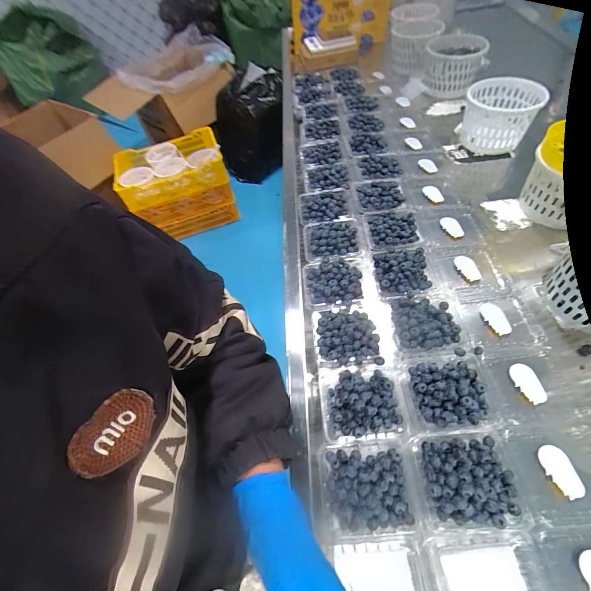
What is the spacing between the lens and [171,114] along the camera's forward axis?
6.890 ft

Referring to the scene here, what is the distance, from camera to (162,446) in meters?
0.176

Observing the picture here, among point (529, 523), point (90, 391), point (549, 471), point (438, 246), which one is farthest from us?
point (438, 246)

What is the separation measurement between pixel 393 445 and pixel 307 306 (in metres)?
0.276

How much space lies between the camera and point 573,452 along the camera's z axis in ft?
1.441

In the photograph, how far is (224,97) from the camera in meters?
2.022

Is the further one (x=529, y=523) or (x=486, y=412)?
(x=486, y=412)

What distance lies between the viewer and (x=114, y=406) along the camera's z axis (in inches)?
5.94

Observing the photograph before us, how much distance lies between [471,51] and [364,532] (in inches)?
54.24

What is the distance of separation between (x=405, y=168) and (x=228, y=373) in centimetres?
78.1

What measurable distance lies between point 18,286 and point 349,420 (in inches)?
17.38

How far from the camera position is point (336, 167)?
0.845 m

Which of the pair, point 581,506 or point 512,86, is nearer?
point 581,506

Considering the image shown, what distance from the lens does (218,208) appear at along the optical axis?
6.701ft

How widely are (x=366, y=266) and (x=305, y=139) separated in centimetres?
57.9

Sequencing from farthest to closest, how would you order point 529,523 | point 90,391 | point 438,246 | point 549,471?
point 438,246 > point 549,471 > point 529,523 > point 90,391

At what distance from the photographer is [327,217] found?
72.5cm

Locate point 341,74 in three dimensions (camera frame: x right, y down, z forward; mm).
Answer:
(172, -832, 1153)

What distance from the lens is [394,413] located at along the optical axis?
46.4 centimetres

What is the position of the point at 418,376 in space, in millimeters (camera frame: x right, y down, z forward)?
(195, 128, 487)

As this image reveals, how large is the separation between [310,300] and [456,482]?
0.359 m

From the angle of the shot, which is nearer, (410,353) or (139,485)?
(139,485)

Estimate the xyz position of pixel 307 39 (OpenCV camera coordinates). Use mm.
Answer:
(57, -1181, 1418)
